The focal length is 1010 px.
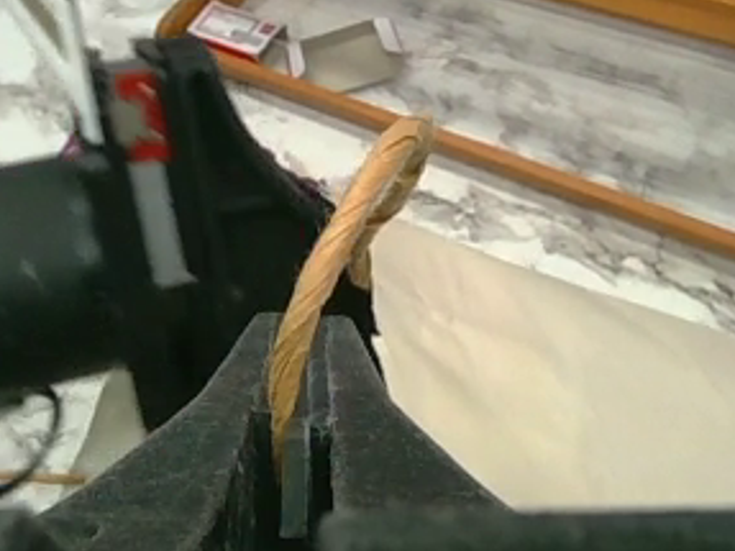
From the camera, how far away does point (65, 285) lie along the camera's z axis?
225 mm

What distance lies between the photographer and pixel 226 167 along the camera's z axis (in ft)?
0.76

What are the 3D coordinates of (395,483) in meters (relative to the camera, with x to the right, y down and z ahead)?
(0.002, 0.017, 0.085)

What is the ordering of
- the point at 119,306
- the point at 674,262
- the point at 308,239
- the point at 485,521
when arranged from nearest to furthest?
1. the point at 485,521
2. the point at 119,306
3. the point at 308,239
4. the point at 674,262

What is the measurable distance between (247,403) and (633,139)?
58.8cm

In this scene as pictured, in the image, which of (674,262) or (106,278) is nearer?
(106,278)

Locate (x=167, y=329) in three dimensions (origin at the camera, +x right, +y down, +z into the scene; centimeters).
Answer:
(-4.5, 1.2, 22.6)

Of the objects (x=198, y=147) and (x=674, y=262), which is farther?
(x=674, y=262)

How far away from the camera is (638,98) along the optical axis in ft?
2.21

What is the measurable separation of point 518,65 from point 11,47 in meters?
0.41

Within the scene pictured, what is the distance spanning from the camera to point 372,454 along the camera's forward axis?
9.2 cm

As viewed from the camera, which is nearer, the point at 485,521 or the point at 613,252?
the point at 485,521

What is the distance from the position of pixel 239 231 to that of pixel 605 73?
0.51 meters

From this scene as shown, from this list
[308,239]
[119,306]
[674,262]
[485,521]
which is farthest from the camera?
[674,262]

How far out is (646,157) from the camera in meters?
0.64

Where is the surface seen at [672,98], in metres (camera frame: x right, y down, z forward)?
(0.203, -0.118, 0.670)

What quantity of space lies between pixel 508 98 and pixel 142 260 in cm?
51.0

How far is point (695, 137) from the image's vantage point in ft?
2.13

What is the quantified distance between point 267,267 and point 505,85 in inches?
19.10

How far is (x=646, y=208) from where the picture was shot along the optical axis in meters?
0.59

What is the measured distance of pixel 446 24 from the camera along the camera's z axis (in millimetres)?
747

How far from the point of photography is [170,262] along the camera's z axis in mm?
224

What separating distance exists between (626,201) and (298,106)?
24.7 centimetres
